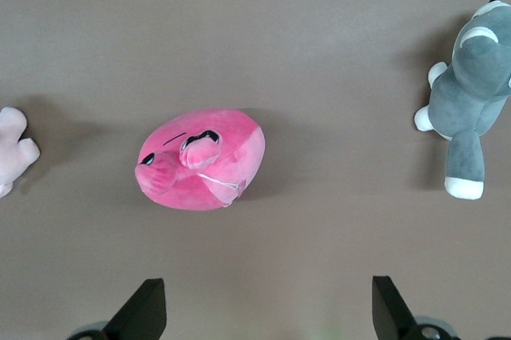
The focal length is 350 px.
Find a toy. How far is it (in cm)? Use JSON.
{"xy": [201, 159], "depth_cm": 39.4}
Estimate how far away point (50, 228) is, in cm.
62.2
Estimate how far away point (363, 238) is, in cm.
62.7
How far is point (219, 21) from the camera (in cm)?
54.0
